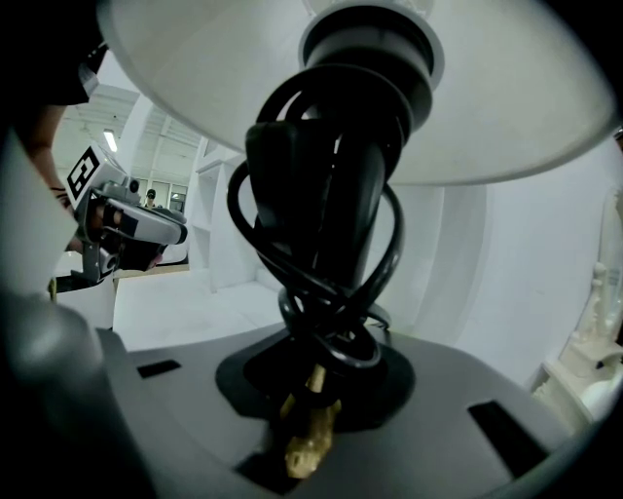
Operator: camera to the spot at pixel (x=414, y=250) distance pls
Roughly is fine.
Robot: Approximately 0.37 meters
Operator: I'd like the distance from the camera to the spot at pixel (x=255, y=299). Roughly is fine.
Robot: Approximately 0.52 meters
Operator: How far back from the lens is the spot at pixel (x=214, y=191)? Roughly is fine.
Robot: Approximately 0.65 meters
